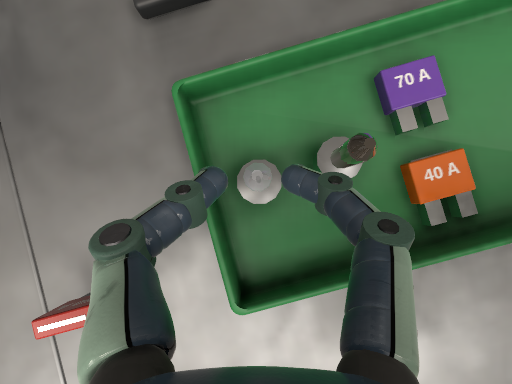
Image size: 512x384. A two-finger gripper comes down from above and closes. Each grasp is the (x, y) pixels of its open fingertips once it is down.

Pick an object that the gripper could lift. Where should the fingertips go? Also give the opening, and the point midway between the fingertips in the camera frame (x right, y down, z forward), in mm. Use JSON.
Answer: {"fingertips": [[388, 201], [484, 174]], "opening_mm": 52, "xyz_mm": [96, -2, 132]}

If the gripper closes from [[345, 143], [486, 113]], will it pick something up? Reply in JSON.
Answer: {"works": true}

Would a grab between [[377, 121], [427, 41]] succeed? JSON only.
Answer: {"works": false, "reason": "blocked"}

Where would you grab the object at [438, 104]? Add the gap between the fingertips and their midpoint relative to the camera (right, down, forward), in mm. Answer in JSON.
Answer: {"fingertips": [[361, 113], [456, 85]], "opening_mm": 52, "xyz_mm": [82, -50, 134]}

